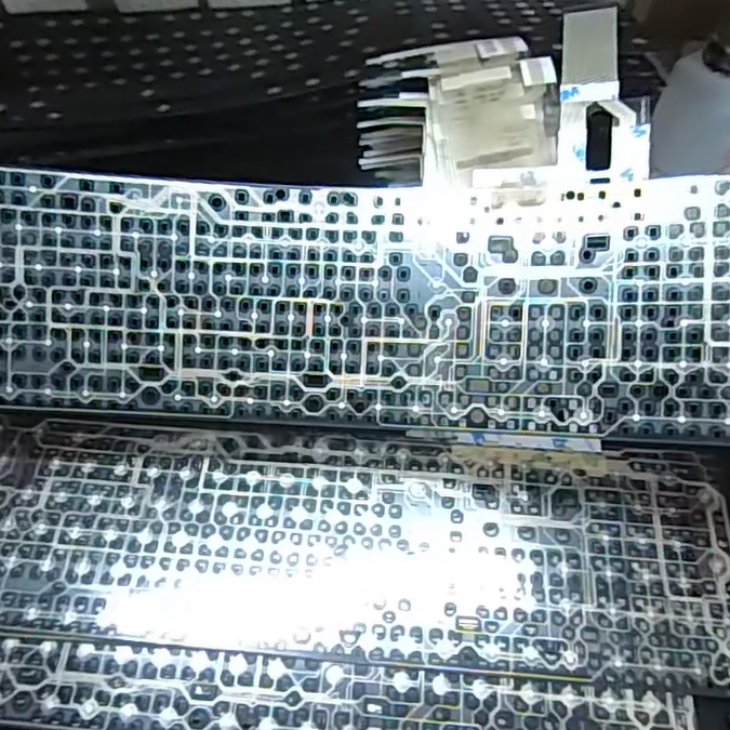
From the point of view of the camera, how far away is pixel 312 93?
413 millimetres

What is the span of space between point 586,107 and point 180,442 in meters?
0.281

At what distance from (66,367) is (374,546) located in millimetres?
186

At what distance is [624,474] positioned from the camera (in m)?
0.361

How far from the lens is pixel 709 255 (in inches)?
11.77

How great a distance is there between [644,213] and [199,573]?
28.3 centimetres

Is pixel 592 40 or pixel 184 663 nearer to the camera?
pixel 184 663

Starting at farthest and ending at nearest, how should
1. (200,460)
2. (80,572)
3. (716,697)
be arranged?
(200,460) > (80,572) > (716,697)

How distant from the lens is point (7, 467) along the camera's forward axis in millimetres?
368

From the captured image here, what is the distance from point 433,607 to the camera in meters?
0.322

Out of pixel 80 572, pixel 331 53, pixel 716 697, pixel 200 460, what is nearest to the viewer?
pixel 716 697

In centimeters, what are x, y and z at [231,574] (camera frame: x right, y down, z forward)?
(-7.0, 11.0, 33.2)

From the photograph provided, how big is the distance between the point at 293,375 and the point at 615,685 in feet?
0.716

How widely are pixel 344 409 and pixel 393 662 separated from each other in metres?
0.127

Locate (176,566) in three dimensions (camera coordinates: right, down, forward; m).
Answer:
(-0.099, 0.106, 0.335)

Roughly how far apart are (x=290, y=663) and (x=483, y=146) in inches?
10.91

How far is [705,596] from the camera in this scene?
32.6 centimetres

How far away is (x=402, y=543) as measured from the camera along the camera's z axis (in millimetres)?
339

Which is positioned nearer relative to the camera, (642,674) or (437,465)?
(642,674)

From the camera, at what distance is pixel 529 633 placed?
1.034ft

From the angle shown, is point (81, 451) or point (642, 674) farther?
point (81, 451)

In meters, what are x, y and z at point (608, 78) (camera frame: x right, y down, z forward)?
(0.121, -0.142, 0.333)

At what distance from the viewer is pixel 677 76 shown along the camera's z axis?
0.491 metres
